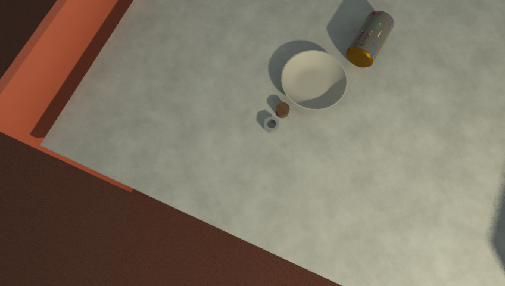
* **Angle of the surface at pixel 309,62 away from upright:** 57 degrees
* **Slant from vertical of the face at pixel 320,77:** 90 degrees
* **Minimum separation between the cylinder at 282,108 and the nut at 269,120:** 0.012m
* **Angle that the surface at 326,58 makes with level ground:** 49 degrees
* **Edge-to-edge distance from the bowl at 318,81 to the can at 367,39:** 0.026m
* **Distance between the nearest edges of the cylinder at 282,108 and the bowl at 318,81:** 0.012m
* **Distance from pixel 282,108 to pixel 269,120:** 0.039m
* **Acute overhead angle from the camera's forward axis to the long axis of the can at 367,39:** 31 degrees
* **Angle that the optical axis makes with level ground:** 73 degrees
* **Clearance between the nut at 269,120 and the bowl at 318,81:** 0.051m
